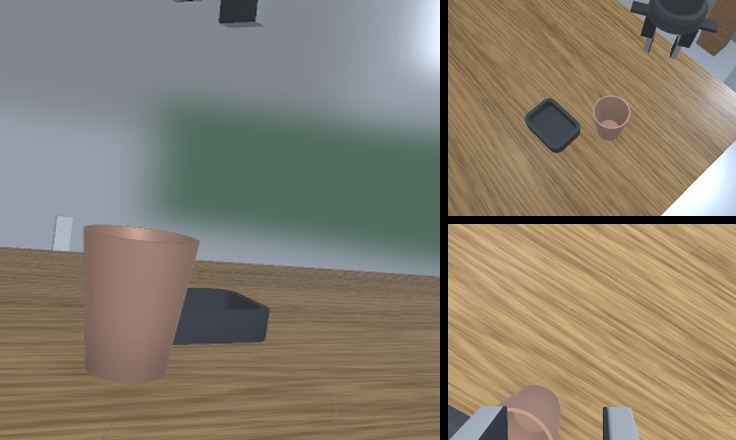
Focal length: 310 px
Query: How far off is the cup at 530,439 from whoever took this picture?
a. 0.323 m b. 0.156 m
Result: a
Query: At what distance from the camera does the surface at 541,313 appear?
a. 0.167 m b. 0.321 m
Result: b
Query: Say the depth of the surface at 683,230.
a. 0.162 m b. 0.301 m c. 0.047 m d. 0.088 m
Result: b
Query: Work out how far the surface at 639,314 is from the camera's viewpoint.
a. 0.982 m b. 0.315 m c. 0.557 m
Result: b
Query: Estimate the distance from the camera to the surface at 643,419.
a. 0.331 m b. 0.172 m
Result: a
Query: Guess how far the surface at 467,346 is from the lens.
a. 0.331 m b. 0.191 m
Result: a
Query: Camera-to-surface at 539,231 range?
a. 0.646 m b. 0.309 m c. 0.447 m
Result: b
